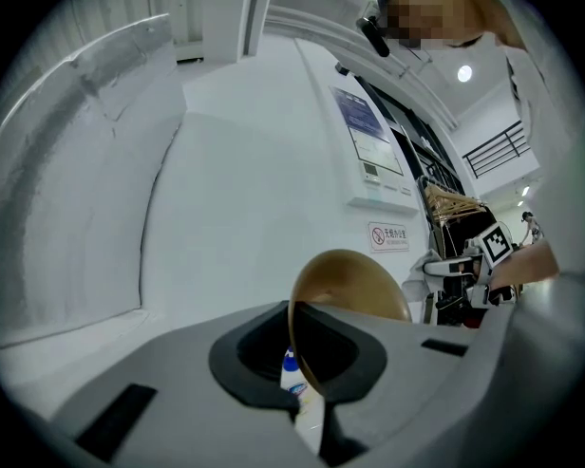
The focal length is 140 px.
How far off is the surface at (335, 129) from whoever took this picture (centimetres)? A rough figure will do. 53 centimetres
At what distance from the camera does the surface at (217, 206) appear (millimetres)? 347 millimetres
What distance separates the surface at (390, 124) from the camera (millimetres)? 1361 millimetres
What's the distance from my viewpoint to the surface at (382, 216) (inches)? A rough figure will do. 21 inches
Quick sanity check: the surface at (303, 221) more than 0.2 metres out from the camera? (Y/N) Y
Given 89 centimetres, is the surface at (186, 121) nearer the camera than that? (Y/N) Y
